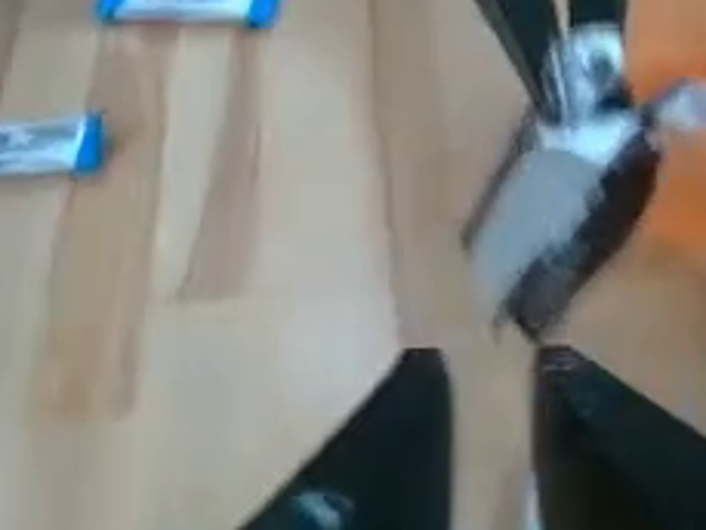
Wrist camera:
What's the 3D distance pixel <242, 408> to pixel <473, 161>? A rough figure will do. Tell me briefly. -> Somewhere around 14 cm.
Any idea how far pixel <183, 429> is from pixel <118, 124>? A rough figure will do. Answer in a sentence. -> That's roughly 17 cm.
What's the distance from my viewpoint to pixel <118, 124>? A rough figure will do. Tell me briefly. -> 48 cm.
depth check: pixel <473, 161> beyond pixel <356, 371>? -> Yep
